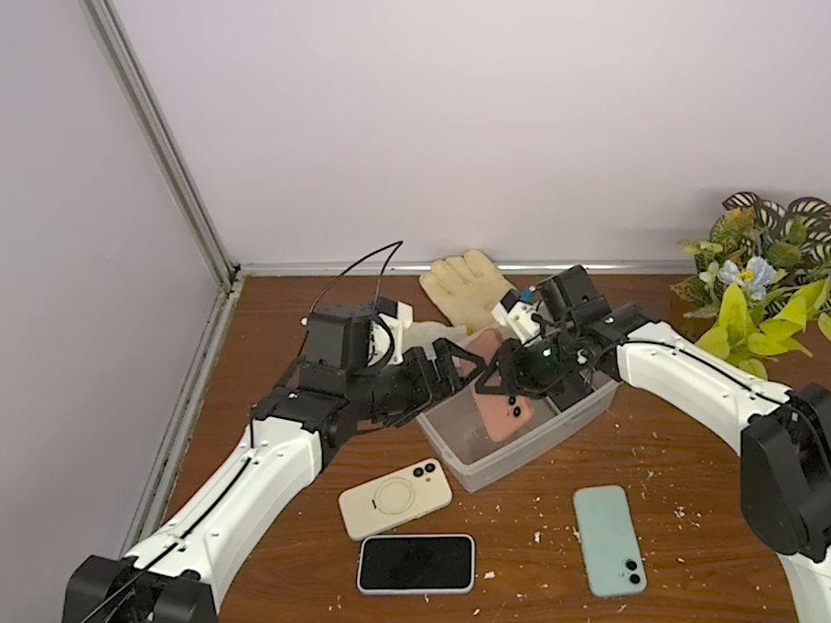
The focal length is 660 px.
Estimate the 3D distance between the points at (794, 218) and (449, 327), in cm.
56.3
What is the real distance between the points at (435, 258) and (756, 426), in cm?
78.3
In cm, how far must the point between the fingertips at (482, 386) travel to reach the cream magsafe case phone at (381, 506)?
22.1
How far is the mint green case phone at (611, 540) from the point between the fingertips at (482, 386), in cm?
27.3
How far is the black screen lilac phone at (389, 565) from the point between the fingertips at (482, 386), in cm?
27.1
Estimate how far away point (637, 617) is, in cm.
84.5
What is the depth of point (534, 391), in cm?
86.1
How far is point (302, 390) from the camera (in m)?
0.672
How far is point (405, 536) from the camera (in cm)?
92.8
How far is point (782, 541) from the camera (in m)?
0.570
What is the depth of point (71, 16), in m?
0.858
